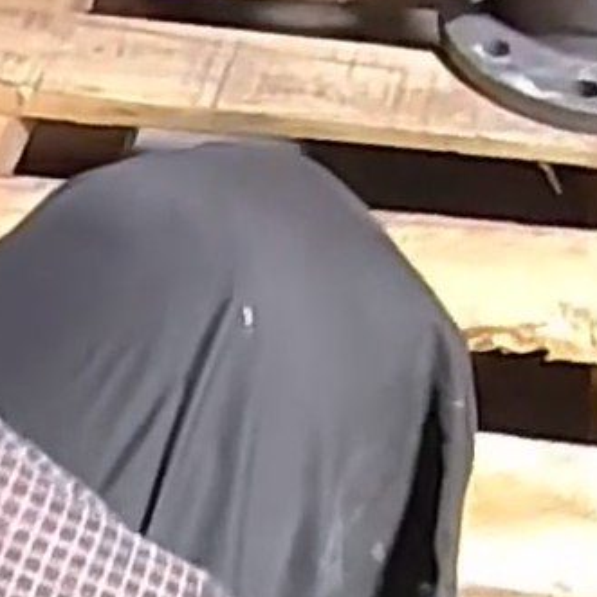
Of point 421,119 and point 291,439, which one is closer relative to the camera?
point 291,439

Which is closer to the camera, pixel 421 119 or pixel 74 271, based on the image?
pixel 74 271

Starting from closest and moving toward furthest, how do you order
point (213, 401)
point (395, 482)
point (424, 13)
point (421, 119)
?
point (213, 401)
point (395, 482)
point (421, 119)
point (424, 13)

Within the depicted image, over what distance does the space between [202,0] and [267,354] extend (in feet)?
1.998

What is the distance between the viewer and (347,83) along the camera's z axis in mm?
755

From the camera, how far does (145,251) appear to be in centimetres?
28.8

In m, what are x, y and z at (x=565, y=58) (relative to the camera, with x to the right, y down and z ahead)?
(0.154, -0.139, 0.735)

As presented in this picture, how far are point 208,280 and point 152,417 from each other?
1.24 inches

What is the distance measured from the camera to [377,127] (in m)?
0.732

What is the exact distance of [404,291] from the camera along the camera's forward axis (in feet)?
0.977

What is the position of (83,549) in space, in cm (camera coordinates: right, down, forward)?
(-3.8, 4.5, 23.8)

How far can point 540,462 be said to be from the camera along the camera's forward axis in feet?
1.898

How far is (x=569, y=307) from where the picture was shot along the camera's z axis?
641 millimetres

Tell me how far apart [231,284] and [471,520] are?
0.305 metres

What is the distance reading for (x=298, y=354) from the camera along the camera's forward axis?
285mm

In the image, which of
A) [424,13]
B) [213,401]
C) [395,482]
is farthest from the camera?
[424,13]

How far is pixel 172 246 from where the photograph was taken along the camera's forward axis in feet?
0.945

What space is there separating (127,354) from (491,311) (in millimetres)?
388

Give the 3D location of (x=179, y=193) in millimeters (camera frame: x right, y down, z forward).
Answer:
(-27, -24, 302)

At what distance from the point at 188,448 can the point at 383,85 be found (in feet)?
1.662

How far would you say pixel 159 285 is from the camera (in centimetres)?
28.3

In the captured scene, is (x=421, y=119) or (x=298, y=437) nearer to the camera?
(x=298, y=437)

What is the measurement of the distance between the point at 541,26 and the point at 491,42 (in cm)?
3.2
